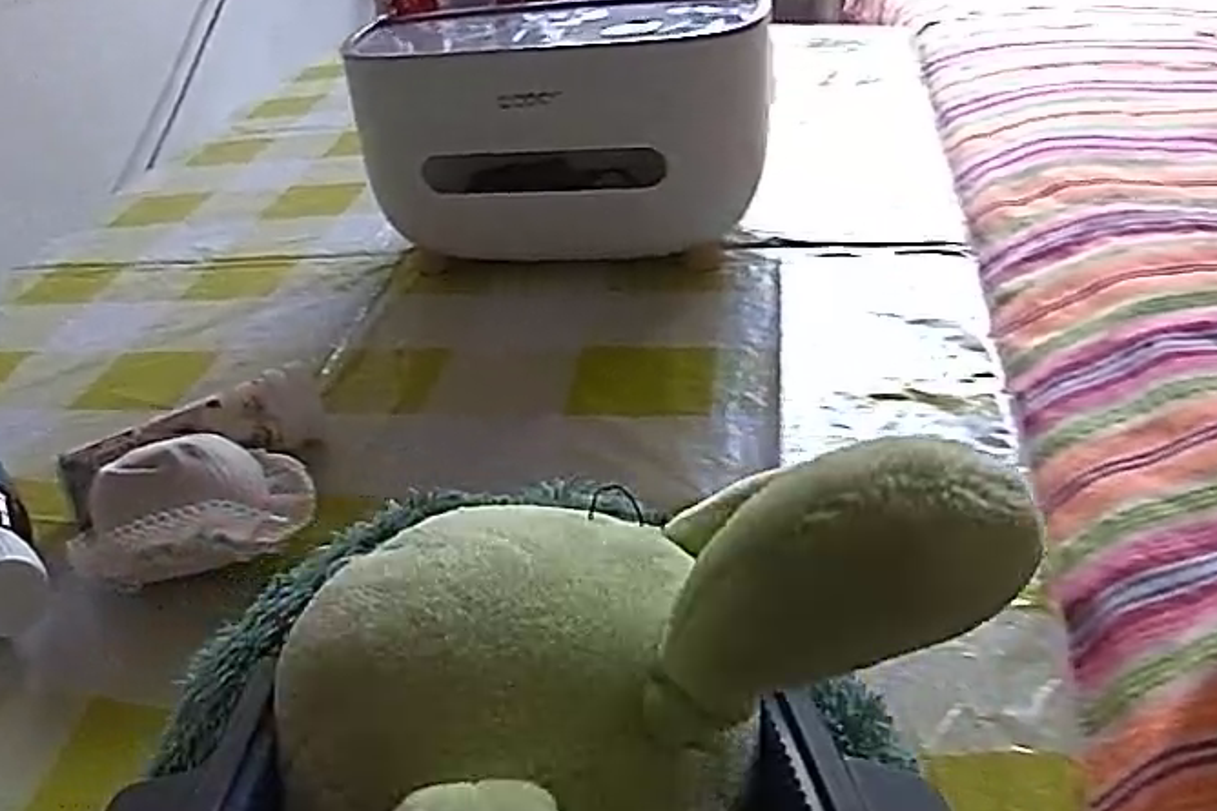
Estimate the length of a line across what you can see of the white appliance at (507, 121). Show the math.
Real size ≈ 19.2 cm
Opposite edges: (358, 127), (770, 112)
Size in the image = √((770 − 358)² + (127 − 112)²) = 412 px
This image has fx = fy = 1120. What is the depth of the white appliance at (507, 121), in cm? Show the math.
Depth = focal length × real size ÷ size in the image = 1120 × 19.2 ÷ 412 = 52.2 cm
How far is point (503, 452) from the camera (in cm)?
40.9
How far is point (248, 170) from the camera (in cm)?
75.7
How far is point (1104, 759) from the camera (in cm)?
27.5
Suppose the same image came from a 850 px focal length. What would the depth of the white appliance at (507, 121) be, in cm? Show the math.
Depth = focal length × real size ÷ size in the image = 850 × 19.2 ÷ 412 = 39.6 cm
